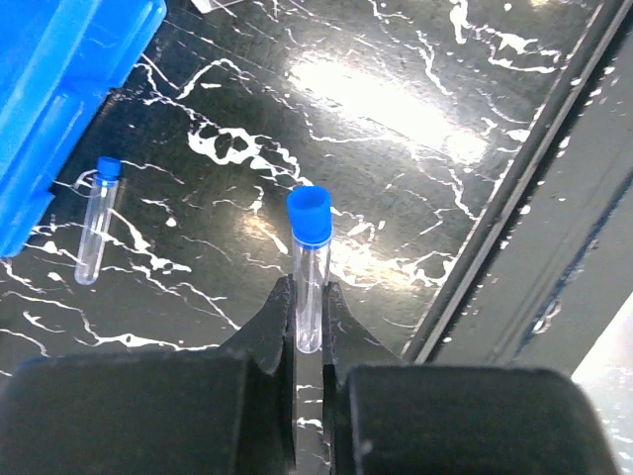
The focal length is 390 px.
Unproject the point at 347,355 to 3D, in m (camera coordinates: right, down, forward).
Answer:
(0.006, 0.024, 0.080)

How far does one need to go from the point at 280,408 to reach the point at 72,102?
0.561ft

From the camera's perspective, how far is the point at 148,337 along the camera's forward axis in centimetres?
28.2

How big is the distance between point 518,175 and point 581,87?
66 mm

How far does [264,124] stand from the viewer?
0.787 ft

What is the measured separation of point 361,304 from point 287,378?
212mm

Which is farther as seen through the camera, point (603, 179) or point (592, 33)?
point (603, 179)

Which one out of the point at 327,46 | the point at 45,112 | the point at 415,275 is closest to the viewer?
the point at 45,112

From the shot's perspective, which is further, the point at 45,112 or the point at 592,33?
the point at 592,33

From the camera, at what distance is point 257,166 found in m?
0.248

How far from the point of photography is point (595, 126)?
0.839 feet

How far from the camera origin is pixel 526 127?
0.833 feet

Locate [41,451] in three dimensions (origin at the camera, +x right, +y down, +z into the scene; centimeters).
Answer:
(-2.1, 1.6, 2.9)

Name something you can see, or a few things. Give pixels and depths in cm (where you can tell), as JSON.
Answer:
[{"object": "blue bin", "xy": [59, 89], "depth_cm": 16.1}, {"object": "black rail", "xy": [554, 197], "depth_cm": 27.0}, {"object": "clear blue-capped tube", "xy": [310, 252]}]

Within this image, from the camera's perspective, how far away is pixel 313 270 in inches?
5.16

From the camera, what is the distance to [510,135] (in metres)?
0.255

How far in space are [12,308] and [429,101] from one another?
315 millimetres

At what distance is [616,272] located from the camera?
0.957 feet
